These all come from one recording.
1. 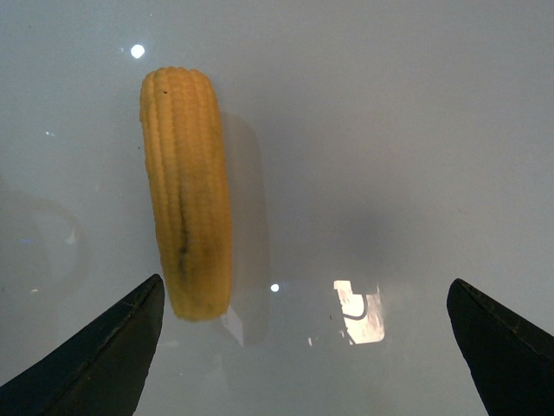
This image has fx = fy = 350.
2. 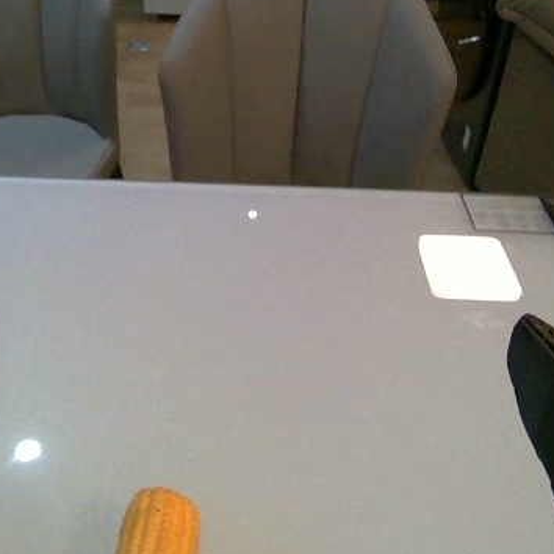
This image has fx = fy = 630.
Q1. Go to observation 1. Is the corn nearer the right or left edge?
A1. left

